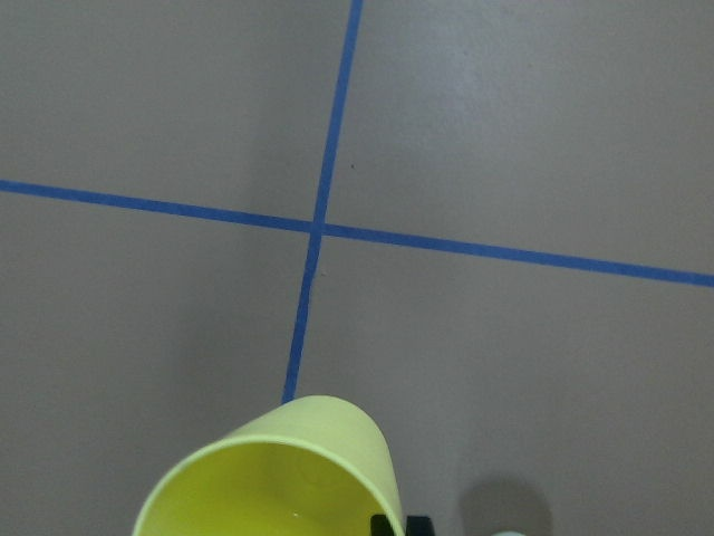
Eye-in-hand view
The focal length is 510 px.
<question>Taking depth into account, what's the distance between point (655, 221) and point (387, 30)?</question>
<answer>They're about 276 mm apart.</answer>
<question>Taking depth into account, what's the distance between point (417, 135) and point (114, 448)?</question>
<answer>They're about 362 mm apart.</answer>
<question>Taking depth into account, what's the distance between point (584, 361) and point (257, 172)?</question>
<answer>They're about 311 mm apart.</answer>
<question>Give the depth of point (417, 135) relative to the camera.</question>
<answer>It's 435 mm away.</answer>
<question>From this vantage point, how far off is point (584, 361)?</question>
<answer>The camera is 416 mm from point (584, 361).</answer>
